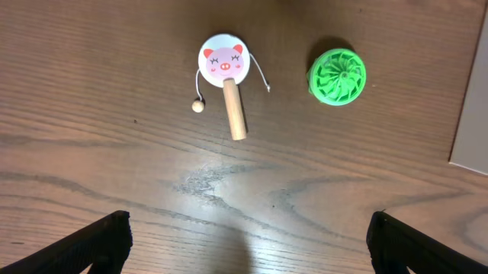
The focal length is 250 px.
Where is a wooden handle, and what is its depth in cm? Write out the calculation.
Pixel: (231, 91)
Endpoints: (228, 79), (240, 139)
Size in pixels = sqrt((240 - 228)^2 + (139 - 79)^2) = 61 px
Actual size: about 6.0 cm
Distance from the camera = focal length * actual size / size in pixels = 250 * 6.0 / 61 = 24.6 cm
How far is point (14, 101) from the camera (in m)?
0.250
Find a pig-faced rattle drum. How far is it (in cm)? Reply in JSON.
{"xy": [224, 60], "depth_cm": 23.7}
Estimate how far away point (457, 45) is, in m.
0.248
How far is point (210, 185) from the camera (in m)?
0.268
